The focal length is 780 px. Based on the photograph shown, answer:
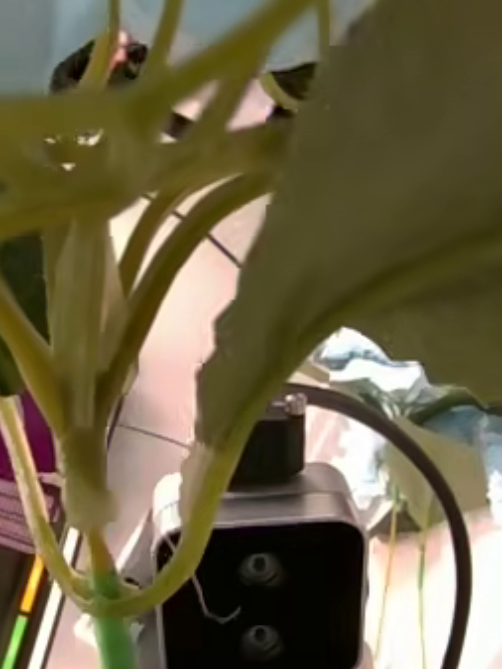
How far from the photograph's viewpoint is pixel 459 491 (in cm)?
58.7

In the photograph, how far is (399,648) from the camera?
64.1cm

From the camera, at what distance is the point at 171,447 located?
6.930 ft

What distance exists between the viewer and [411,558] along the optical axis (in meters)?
0.675

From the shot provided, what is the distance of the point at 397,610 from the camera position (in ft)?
2.180

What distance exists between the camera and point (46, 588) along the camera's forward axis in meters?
1.754

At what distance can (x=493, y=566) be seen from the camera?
1.927ft

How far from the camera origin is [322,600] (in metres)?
0.160
